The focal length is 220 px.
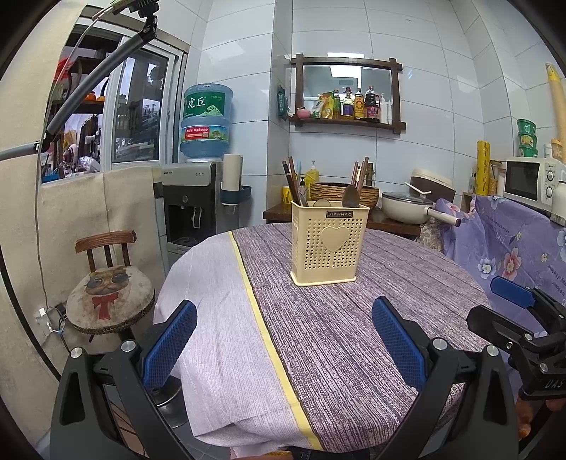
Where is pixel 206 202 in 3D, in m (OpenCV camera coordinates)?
(-0.349, -0.158, 0.923)

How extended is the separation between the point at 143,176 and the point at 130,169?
0.304 feet

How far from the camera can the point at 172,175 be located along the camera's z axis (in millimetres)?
915

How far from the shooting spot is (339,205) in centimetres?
43.4

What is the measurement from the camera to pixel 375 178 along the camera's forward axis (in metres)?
1.301

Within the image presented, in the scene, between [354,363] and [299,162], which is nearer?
[354,363]

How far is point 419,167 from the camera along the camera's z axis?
1186 millimetres

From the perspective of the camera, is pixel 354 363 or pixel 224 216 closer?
pixel 354 363

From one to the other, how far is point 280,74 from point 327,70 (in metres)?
0.375

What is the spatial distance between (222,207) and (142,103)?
0.751 m

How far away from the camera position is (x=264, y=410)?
166mm

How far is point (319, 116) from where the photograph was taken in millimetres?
1206

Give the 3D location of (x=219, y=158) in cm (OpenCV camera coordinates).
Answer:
(-32.6, -40.3, 101.7)

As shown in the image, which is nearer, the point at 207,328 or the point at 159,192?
the point at 207,328

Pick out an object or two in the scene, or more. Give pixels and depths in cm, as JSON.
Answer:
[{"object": "round table", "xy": [354, 340], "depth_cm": 26.7}, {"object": "utensil caddy", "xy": [330, 244], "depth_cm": 39.2}]

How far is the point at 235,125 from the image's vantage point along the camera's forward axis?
1.054 meters

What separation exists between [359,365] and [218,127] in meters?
1.048

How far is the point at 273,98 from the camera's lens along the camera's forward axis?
3.302 ft
